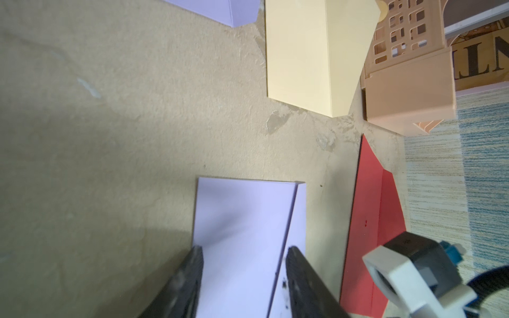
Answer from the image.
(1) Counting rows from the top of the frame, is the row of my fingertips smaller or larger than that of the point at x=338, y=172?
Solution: larger
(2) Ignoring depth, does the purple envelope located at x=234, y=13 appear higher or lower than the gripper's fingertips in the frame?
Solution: higher
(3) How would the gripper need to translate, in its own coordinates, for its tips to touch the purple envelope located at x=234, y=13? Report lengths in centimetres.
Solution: left by 0.7 cm, up by 11.1 cm, forward by 7.4 cm
